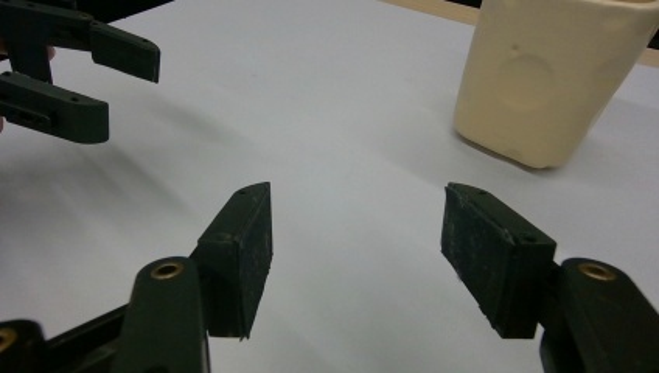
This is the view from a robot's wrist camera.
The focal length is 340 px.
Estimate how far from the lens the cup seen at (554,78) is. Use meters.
Its depth is about 0.183 meters.
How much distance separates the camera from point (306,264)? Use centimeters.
Depth: 19.4 centimeters.
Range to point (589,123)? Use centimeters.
About 19.6 centimeters from the camera.
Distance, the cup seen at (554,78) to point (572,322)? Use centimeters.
My estimate is 17.1 centimeters.
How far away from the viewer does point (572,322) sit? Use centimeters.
It's roughly 5.7 centimeters from the lens.
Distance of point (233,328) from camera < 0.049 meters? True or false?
False
